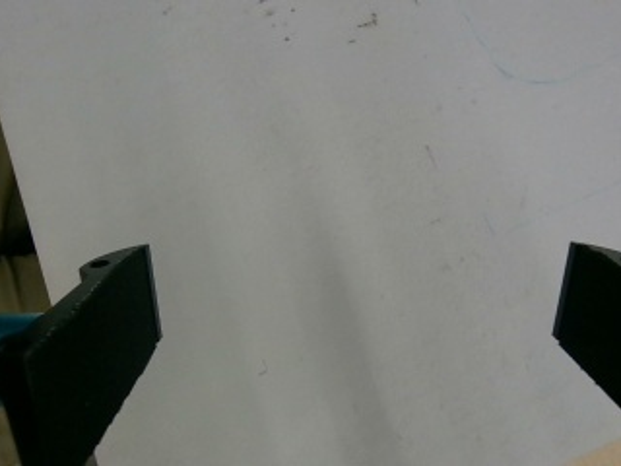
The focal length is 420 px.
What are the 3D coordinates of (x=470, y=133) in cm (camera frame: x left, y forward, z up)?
(-9.7, 25.6, 6.1)

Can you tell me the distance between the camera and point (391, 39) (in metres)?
0.27

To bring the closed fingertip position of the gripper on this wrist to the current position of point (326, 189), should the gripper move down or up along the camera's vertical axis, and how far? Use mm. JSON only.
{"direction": "up", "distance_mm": 32}

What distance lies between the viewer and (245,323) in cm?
23.7

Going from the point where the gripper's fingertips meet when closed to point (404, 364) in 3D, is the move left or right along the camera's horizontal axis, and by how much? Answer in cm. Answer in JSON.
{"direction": "right", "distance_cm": 4.3}

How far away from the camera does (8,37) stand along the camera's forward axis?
0.27 m

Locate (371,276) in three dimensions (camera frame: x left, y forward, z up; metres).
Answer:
(-0.035, 0.241, -0.025)

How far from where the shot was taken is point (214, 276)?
24.2 cm

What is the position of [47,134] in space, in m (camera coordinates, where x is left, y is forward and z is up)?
(0.163, 0.260, 0.061)

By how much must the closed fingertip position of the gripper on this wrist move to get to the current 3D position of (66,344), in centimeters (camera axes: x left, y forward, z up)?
(4.7, -4.6, -1.1)

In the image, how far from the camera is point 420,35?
10.56 inches

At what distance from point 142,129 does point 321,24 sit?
0.432ft

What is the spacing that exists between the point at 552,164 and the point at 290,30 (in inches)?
7.18

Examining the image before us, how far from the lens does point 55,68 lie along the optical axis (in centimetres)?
26.9

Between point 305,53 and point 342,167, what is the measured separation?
0.08 metres

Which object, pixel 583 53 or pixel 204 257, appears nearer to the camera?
pixel 204 257

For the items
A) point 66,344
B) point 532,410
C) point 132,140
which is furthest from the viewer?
point 132,140

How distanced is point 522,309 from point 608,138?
0.12m

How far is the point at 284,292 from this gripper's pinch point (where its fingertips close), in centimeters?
13.2

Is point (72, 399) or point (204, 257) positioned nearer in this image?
point (72, 399)

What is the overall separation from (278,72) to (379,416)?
0.21 metres

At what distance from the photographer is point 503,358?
231mm

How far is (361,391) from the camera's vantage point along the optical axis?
9.03 inches

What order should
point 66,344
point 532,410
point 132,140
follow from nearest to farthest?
point 66,344, point 532,410, point 132,140

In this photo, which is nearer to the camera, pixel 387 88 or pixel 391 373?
pixel 391 373

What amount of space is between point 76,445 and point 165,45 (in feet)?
0.86

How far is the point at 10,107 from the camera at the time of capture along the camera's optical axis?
0.867 ft
